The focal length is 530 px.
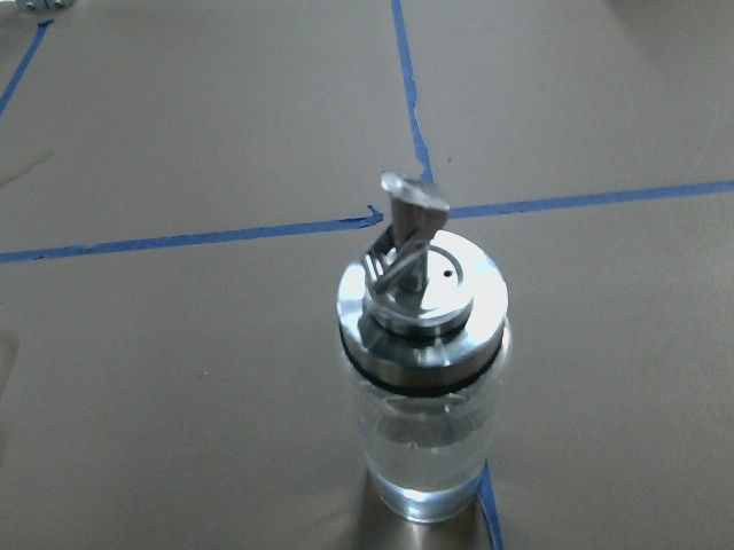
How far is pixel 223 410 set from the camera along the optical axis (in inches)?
12.47

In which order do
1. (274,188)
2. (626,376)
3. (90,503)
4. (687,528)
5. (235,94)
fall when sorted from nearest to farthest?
(687,528)
(90,503)
(626,376)
(274,188)
(235,94)

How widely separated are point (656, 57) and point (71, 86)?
0.566 m

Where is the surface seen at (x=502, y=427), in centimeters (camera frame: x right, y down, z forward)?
(7.6, 8.8, 30.0)

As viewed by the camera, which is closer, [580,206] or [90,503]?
[90,503]

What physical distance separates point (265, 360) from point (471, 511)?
150 mm

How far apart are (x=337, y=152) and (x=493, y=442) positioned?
264 millimetres

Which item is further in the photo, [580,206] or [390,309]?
[580,206]

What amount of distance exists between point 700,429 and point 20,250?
47.4cm

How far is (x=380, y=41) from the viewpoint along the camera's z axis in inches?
21.17

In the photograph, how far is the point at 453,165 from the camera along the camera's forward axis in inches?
16.78

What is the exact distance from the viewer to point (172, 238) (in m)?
0.401

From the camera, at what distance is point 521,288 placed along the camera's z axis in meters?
0.354

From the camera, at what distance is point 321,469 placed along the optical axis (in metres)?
0.293

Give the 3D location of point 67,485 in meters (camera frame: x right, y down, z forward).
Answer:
(-0.169, 0.119, 0.296)

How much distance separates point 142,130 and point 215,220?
14.2 cm

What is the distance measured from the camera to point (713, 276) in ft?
1.146

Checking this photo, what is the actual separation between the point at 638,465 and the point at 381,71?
395mm

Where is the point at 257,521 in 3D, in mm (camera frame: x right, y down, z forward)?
(-58, 131, 278)

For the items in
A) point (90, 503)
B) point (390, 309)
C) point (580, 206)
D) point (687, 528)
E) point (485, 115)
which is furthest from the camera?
point (485, 115)

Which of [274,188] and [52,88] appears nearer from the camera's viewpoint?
[274,188]

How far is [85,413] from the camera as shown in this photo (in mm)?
321

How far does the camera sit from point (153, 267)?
0.385 metres
